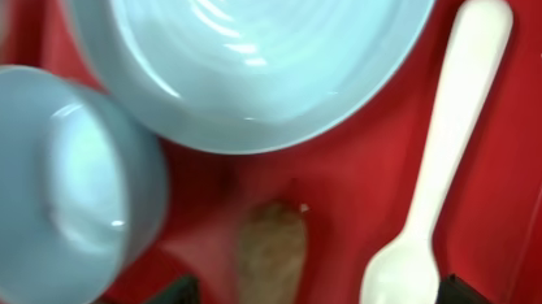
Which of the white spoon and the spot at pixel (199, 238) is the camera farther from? spot at pixel (199, 238)
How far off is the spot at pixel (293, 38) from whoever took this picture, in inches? 7.8
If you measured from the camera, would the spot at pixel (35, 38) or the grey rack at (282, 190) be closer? No grey rack in this image.
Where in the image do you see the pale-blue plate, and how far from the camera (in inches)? (258, 13), 8.0 inches
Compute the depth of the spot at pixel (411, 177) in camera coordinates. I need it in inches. 7.3
